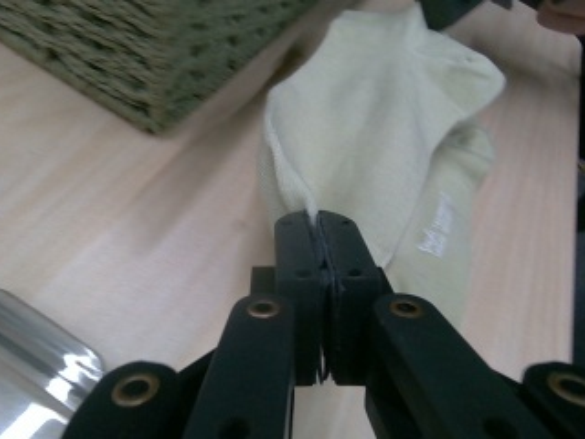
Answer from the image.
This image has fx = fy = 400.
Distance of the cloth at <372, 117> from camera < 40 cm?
Yes.
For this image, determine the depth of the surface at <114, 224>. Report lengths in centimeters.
14.4
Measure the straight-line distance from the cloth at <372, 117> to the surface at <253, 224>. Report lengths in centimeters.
6.4
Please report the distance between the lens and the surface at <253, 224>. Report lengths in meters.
0.163
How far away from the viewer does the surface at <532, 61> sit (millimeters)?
330
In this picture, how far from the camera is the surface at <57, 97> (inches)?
6.5
